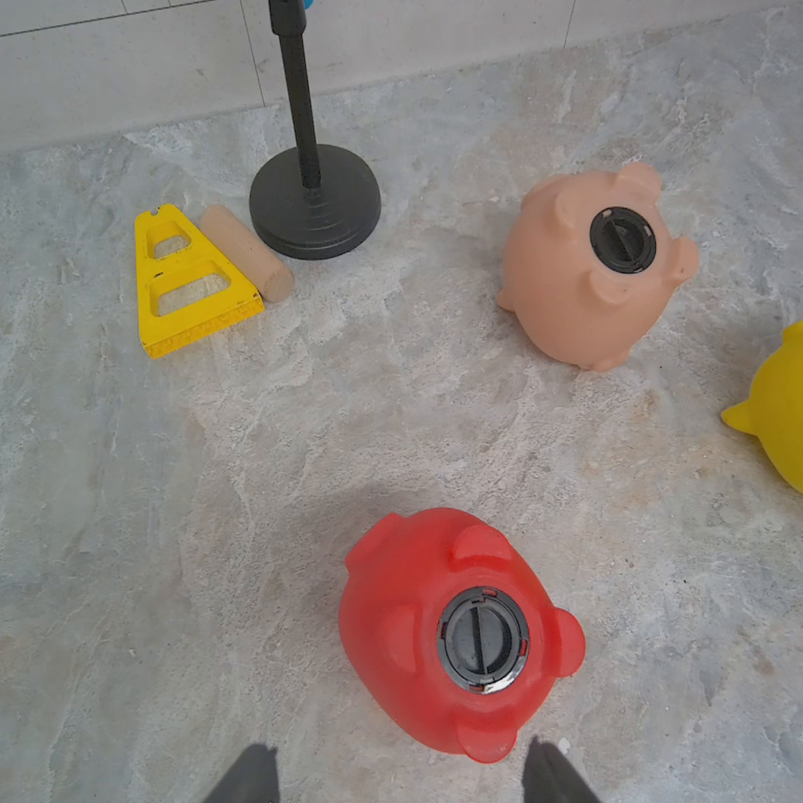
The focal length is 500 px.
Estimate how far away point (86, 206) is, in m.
0.439
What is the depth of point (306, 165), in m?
0.403
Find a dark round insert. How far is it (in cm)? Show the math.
Pixel: (622, 236)
Edges: (590, 240), (656, 240)
Apparent size = 656 − 590 = 66 px
Actual size ≈ 4.0 cm
Depth = focal length × actual size ÷ apparent size = 500 × 4.0 ÷ 66 = 30.3 cm
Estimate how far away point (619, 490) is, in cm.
34.8
